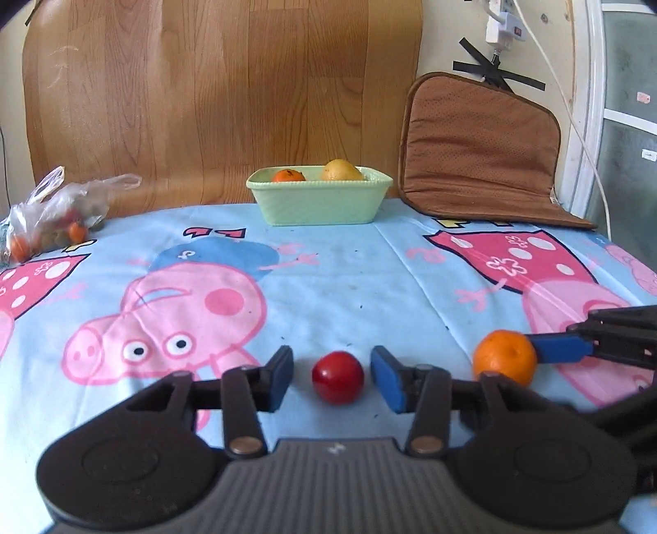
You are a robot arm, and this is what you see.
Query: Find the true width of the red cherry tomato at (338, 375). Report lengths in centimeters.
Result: 2.4 cm
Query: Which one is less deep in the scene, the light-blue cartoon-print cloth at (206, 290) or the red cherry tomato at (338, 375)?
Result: the red cherry tomato
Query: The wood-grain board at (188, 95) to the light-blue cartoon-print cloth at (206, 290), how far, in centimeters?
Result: 35.6 cm
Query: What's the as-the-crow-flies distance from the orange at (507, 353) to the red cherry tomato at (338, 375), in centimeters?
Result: 8.6 cm
